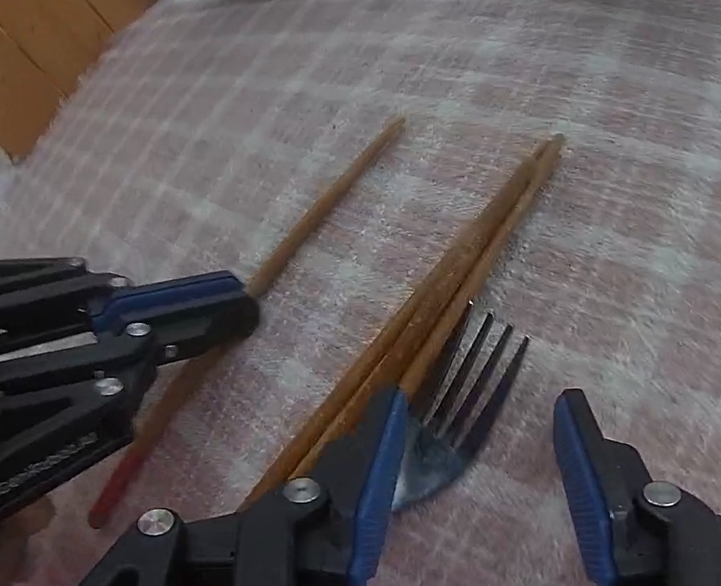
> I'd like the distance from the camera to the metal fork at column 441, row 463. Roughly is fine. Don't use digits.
thirteen centimetres
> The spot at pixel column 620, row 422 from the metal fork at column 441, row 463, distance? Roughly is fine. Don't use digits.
five centimetres
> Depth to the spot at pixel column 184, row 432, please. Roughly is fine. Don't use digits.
eighteen centimetres
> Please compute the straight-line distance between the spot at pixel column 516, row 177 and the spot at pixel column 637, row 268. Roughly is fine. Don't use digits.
five centimetres
